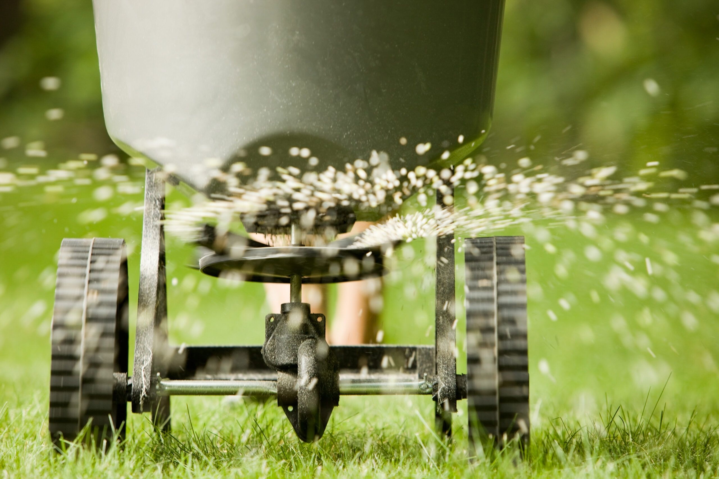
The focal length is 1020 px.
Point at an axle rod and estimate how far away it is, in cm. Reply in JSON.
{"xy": [271, 386], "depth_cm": 109.1}
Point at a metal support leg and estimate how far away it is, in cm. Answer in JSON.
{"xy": [151, 307], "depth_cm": 110.4}
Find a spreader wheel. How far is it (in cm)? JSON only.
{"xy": [496, 338], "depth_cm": 106.1}
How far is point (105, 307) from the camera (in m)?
1.079
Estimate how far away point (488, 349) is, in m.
1.063
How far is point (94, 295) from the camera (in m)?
1.082
